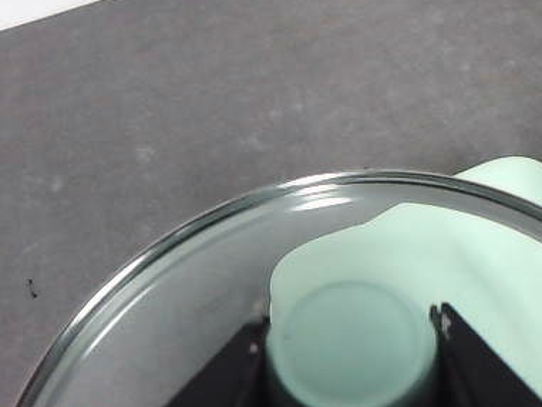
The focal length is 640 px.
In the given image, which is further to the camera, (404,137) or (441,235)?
(404,137)

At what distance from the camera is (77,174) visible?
19.29 inches

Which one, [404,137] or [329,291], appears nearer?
[329,291]

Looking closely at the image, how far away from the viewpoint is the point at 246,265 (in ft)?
0.594

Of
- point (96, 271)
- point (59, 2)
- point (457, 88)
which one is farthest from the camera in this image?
point (59, 2)

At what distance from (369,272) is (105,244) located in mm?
306

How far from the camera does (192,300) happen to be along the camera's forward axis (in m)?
0.178

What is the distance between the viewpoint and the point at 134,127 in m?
0.510

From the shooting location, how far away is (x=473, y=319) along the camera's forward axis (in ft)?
0.546

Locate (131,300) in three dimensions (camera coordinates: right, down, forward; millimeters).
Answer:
(-36, 25, 176)

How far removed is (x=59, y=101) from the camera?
537 millimetres

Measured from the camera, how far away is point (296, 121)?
0.491 m

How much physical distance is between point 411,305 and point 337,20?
0.474 metres

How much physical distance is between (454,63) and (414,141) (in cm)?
9.0

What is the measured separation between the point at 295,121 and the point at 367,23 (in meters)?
0.125

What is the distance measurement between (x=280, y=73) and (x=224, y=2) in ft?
0.358

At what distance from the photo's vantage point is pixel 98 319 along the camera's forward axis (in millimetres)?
172

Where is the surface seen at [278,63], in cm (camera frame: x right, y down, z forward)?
(0.6, -11.6, 53.1)

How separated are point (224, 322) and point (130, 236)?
28.7cm

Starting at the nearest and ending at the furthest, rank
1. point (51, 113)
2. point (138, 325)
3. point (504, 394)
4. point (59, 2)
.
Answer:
point (504, 394), point (138, 325), point (51, 113), point (59, 2)

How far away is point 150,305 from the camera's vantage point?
17.6 cm

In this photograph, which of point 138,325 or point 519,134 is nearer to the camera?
point 138,325

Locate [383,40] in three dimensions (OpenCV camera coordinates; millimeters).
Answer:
(93, -137, 529)
